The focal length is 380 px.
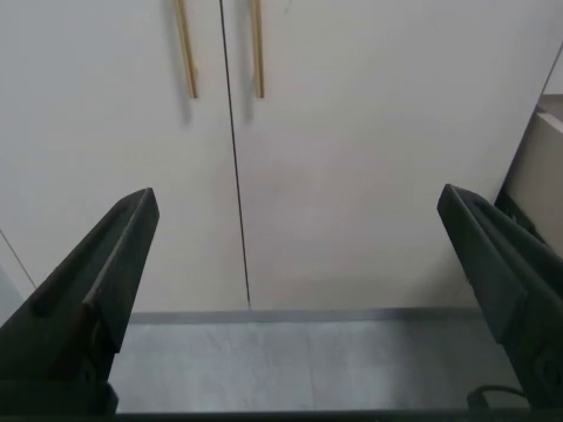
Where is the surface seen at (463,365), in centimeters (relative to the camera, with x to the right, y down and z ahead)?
(36.1, 30.7, 76.2)

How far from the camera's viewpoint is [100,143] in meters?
0.490

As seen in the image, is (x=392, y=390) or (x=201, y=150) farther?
(x=392, y=390)

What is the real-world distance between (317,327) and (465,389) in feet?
0.993

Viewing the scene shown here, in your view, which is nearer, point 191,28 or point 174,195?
point 191,28

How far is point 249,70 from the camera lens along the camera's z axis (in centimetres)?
43.8

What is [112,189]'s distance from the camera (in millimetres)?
537

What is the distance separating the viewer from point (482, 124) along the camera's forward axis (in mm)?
494

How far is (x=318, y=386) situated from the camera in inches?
29.01

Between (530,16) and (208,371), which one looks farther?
(208,371)

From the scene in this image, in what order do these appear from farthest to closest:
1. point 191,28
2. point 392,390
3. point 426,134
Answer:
point 392,390, point 426,134, point 191,28

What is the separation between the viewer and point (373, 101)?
18.44 inches

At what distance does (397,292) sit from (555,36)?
452 millimetres

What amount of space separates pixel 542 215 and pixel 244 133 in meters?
0.405

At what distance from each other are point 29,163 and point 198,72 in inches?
10.70

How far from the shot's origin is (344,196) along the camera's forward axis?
1.837 feet

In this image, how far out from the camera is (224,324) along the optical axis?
830mm

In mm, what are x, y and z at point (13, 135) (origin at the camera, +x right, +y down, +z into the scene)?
(-344, -97, 478)

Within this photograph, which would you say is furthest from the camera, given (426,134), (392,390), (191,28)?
(392,390)

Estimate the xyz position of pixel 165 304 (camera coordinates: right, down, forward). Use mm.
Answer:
(-220, 176, 713)

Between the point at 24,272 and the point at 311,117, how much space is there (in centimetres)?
55.5

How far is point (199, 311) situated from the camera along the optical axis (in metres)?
0.730

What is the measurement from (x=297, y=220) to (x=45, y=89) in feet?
1.217
